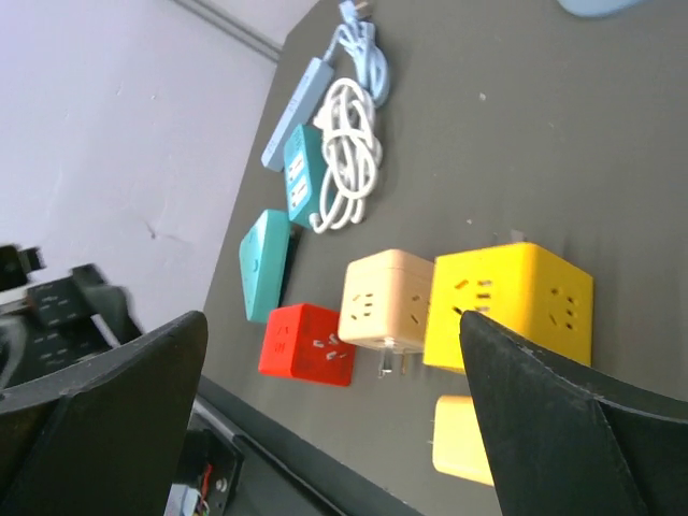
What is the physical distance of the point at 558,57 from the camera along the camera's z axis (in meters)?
0.28

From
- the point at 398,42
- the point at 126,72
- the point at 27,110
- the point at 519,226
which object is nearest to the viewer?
the point at 519,226

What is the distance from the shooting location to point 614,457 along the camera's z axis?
0.218ft

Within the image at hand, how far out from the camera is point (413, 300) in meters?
0.27

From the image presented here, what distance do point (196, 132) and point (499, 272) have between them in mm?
791

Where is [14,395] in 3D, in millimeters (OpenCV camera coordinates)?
(-61, 25, 77)

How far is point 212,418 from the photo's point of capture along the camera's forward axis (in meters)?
0.55

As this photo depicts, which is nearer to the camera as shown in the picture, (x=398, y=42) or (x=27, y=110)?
(x=398, y=42)

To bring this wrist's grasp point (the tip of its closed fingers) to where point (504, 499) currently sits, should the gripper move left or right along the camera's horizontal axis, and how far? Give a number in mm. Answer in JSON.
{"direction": "right", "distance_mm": 46}

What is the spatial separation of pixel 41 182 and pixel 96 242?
0.423 feet

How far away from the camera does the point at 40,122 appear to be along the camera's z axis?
0.70m

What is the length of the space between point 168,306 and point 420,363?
2.117 ft

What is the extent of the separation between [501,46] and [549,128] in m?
0.10

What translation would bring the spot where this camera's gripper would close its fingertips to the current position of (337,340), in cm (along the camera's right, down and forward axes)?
(-0.2, 4.5, 20.3)

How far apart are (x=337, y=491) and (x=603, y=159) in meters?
0.30

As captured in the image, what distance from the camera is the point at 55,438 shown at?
0.07 meters

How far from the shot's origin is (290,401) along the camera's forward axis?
0.42 meters

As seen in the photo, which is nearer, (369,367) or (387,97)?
(369,367)

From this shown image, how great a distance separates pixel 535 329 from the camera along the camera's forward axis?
0.18 m

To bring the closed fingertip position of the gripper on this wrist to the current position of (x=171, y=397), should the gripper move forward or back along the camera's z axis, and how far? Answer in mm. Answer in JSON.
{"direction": "back", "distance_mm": 32}

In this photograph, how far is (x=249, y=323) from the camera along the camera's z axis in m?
0.57

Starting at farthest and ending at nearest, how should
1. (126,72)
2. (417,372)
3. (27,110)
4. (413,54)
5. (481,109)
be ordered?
(126,72), (27,110), (413,54), (481,109), (417,372)

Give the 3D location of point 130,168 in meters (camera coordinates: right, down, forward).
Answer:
(-0.397, -0.174, 0.778)

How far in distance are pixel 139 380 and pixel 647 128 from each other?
0.26 m

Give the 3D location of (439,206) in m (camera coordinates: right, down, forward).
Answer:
(0.075, -0.043, 0.332)

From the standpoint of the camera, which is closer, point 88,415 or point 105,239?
point 88,415

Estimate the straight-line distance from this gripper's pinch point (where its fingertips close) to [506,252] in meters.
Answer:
0.09
